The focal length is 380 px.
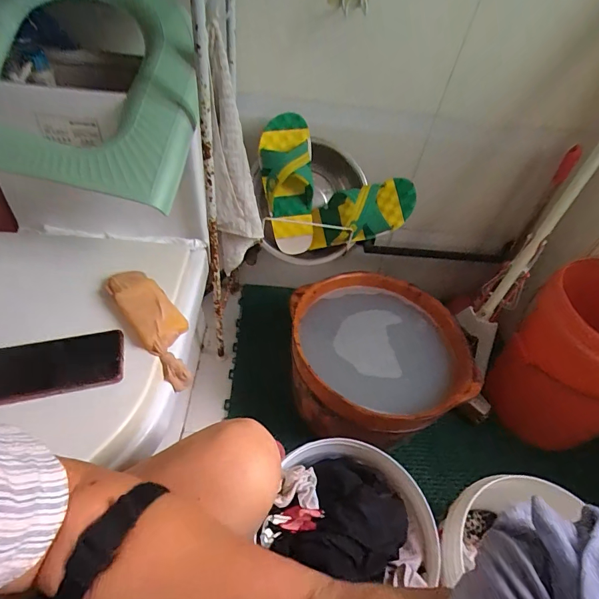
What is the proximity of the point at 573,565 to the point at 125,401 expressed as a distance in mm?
434

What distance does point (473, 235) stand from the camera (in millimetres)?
985

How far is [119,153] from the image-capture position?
49.5cm

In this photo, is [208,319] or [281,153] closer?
[281,153]

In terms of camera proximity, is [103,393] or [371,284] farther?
[371,284]

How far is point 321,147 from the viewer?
30.59 inches

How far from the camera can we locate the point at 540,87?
2.398 feet

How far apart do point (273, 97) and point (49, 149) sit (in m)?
0.41

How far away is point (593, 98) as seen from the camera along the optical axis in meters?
0.72

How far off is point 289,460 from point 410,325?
403mm

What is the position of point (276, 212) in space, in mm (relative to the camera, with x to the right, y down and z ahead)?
(-49, -186, 809)

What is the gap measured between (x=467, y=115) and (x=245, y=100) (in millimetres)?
457

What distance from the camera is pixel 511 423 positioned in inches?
36.69

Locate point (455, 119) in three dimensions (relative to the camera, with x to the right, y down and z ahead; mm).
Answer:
(325, -376, 793)

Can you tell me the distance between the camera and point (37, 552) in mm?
243

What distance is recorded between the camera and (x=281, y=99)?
74.7 centimetres

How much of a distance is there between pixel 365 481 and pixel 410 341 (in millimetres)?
324

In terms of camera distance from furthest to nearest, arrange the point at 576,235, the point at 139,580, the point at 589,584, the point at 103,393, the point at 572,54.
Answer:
the point at 576,235 → the point at 572,54 → the point at 103,393 → the point at 139,580 → the point at 589,584

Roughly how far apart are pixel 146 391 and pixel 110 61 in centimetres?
53.9

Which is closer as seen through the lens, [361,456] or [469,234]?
[361,456]

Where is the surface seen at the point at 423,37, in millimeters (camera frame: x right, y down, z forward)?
(215, -455, 660)

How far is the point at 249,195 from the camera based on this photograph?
0.67 metres

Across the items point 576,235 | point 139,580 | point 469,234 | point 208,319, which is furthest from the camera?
point 208,319
